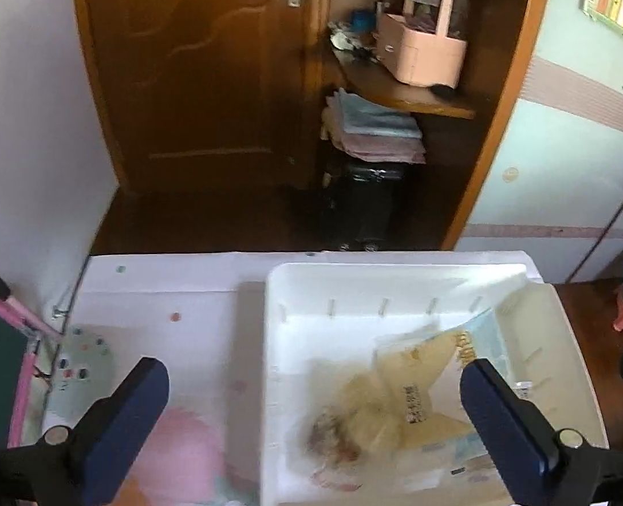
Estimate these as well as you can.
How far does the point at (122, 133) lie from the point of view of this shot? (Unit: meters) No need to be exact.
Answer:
The point at (122, 133) sits about 1.29 m away.
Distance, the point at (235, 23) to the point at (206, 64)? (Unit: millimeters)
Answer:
It's about 192 mm.
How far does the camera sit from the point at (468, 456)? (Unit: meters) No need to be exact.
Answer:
Approximately 0.29 m.
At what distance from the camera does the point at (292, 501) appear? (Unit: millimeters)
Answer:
Roughly 255 mm from the viewpoint.
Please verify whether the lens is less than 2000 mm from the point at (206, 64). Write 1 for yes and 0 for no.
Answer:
1
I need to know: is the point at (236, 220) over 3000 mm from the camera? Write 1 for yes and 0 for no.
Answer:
0
